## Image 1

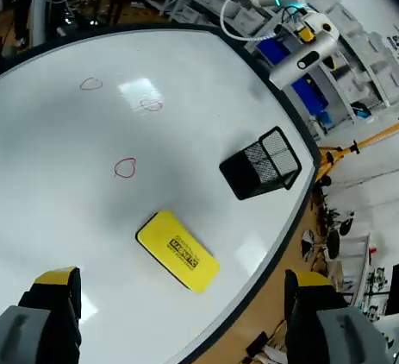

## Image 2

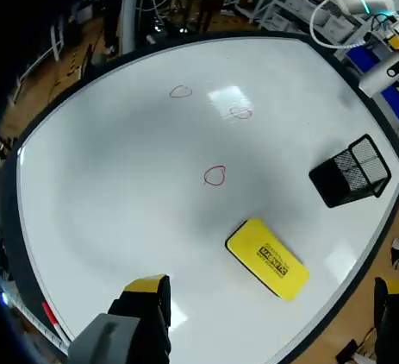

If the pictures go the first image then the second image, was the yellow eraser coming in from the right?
no
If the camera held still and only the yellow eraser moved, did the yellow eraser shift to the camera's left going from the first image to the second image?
no
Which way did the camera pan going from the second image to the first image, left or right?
right
